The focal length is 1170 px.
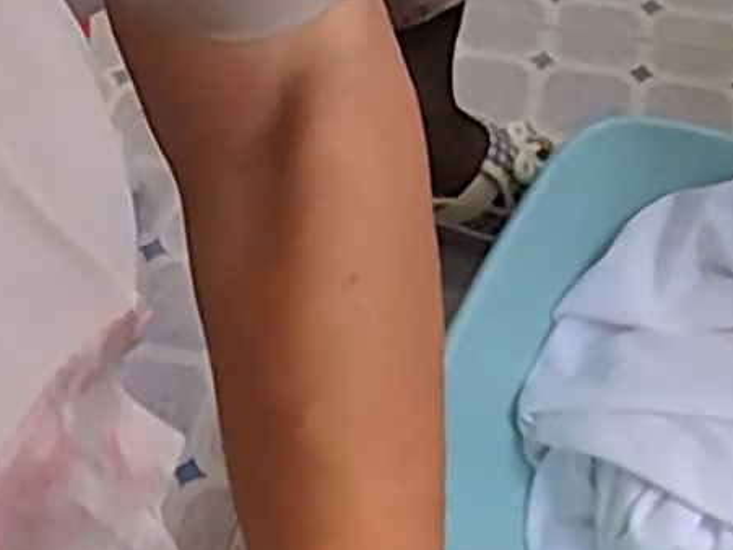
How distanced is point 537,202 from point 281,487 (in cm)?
43.2

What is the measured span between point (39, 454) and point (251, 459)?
129 millimetres

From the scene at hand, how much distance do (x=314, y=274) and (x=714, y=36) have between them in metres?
0.67

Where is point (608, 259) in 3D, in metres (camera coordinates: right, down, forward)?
(0.146, -0.009, 0.695)

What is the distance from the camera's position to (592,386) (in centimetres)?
63.8

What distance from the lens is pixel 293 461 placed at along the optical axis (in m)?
0.32

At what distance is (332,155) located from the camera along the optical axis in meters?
0.33

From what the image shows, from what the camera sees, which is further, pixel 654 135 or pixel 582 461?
pixel 654 135

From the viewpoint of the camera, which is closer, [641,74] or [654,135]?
[654,135]

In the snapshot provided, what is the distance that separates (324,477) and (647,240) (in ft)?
1.40

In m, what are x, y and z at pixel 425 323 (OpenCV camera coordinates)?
(0.017, 0.014, 0.347)

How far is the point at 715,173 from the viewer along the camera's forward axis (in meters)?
0.69

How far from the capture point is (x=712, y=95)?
0.85 meters

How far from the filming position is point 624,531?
0.59m

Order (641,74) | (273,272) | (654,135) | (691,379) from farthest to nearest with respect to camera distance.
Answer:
(641,74) > (654,135) > (691,379) > (273,272)

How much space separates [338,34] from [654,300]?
1.325 feet

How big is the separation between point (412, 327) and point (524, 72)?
56.6cm

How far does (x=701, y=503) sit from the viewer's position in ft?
1.92

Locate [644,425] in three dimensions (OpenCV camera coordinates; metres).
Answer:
(0.149, 0.081, 0.615)

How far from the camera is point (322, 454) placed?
31.7cm

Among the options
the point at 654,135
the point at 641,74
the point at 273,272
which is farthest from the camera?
the point at 641,74

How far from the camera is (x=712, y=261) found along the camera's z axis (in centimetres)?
68.6
